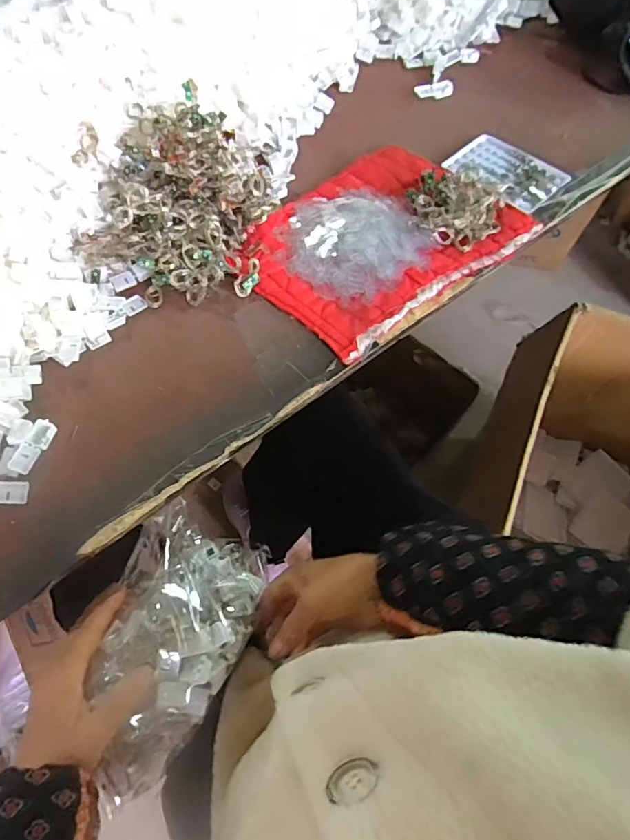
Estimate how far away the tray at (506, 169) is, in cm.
62.5
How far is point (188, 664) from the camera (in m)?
0.39
